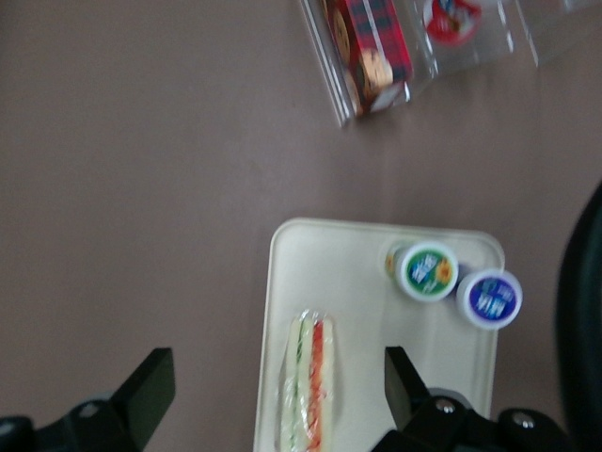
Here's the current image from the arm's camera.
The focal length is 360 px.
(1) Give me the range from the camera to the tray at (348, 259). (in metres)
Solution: 0.423
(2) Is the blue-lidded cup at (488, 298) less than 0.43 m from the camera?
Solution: Yes.
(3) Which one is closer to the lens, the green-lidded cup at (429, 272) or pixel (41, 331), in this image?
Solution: green-lidded cup at (429, 272)
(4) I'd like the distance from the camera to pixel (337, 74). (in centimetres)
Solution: 41.4
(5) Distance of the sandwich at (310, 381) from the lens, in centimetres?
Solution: 37.1
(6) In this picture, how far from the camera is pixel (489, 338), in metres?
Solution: 0.423
